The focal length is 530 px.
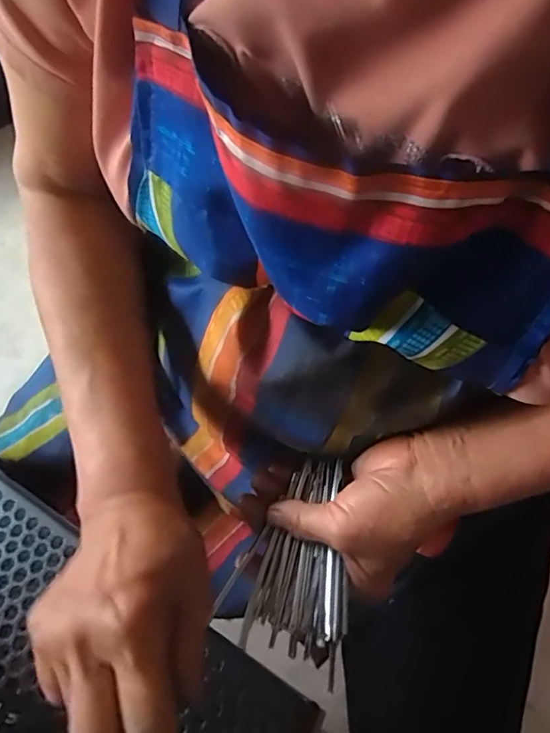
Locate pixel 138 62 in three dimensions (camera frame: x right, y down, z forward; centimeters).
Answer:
(-5.5, -12.3, 20.6)

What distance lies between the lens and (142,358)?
0.338 m

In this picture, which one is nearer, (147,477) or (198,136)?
(198,136)

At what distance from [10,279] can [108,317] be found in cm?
106.8

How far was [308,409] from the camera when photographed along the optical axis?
1.006 feet

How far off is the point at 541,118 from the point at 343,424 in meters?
0.195

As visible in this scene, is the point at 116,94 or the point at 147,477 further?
the point at 147,477

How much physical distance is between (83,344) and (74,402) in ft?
0.115

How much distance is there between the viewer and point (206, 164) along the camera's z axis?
0.213 metres

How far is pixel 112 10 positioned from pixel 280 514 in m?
0.274

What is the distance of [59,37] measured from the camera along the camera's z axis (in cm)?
23.3

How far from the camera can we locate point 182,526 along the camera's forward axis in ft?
0.970

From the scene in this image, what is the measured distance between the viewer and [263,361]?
0.300 meters

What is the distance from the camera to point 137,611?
0.816ft

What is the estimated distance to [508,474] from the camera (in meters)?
0.290

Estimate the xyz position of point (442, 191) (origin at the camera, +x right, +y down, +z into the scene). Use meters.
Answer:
(0.053, -0.056, 0.161)

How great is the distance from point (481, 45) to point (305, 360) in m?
0.175

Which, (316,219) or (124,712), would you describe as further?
(124,712)

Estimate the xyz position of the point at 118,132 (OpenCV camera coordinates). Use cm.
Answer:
(-7.5, -11.3, 24.9)

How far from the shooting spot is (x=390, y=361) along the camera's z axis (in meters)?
0.284

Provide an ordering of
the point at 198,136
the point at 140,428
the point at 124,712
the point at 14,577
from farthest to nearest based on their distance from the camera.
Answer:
1. the point at 14,577
2. the point at 140,428
3. the point at 124,712
4. the point at 198,136

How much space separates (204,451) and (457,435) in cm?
21.6

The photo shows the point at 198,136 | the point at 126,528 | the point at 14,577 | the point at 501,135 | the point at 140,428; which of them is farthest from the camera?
the point at 14,577
